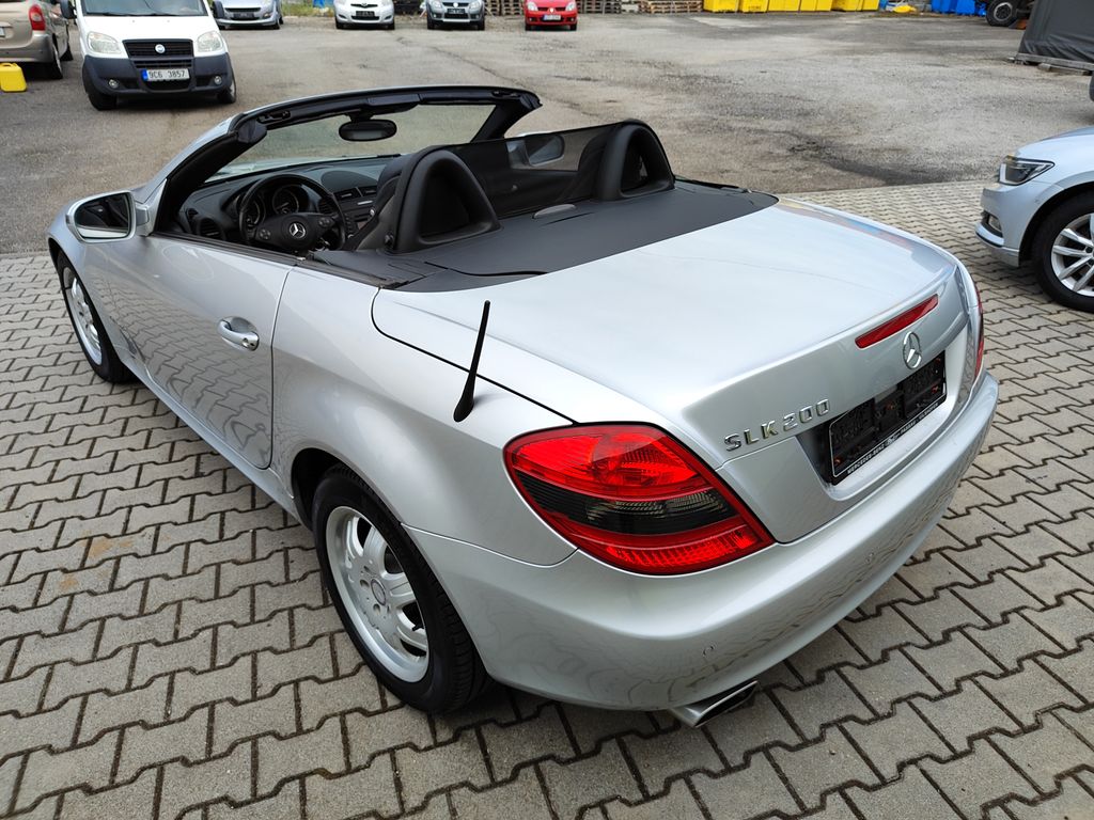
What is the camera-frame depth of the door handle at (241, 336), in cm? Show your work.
Edge pixels: (219, 321), (258, 345)
True span across the view ≈ 11.2 cm
Span in the image = √((258 − 219)² + (345 − 321)²) = 46 px
Focal length ≈ 730 px
Depth = focal length × true span ÷ span in the image = 730 × 11.2 ÷ 46 = 177.7 cm
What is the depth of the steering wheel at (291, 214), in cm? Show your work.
Edge pixels: (236, 219), (346, 219)
True span across the view ≈ 39.0 cm
Span in the image = 346 − 236 = 110 px
Depth = focal length × true span ÷ span in the image = 730 × 39.0 ÷ 110 = 258.8 cm
